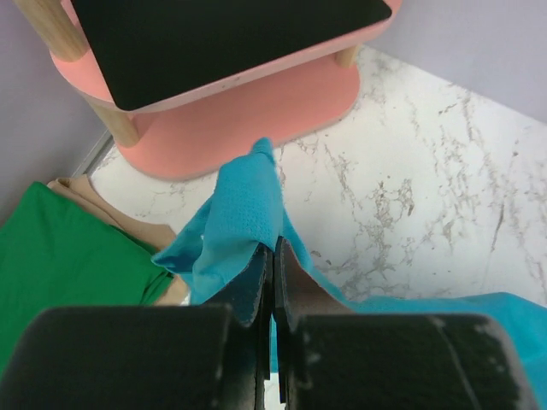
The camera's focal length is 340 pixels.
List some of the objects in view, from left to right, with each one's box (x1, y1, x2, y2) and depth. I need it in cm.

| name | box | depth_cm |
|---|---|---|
| green cloth | [0, 183, 173, 375] | 40.1 |
| beige cloth | [47, 175, 189, 306] | 46.8 |

